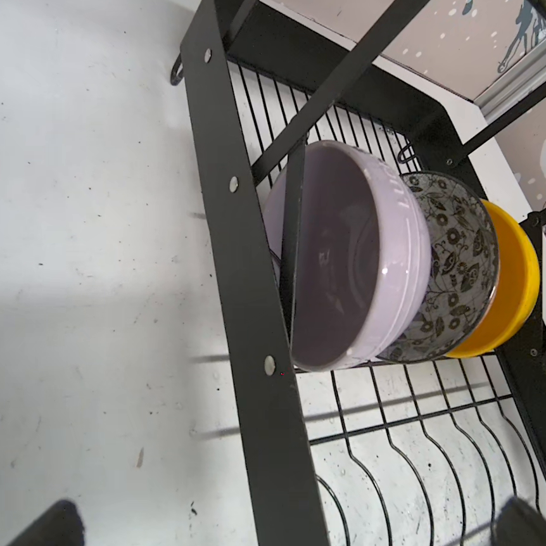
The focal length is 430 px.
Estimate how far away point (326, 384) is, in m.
0.281
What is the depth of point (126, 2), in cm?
33.5
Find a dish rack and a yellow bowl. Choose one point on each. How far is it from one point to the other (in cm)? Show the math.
Dish rack: pixel (392, 455), depth ≈ 28.6 cm
Yellow bowl: pixel (514, 296), depth ≈ 27.9 cm
Gap in the image plane ≈ 12.7 cm
Depth gap = 28.6 - 27.9 = 0.7 cm
Straight-line distance = √(gap in the image plane² + depth gap²) = √(12.7² + 0.7²) = 12.7 cm
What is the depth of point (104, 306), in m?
0.223
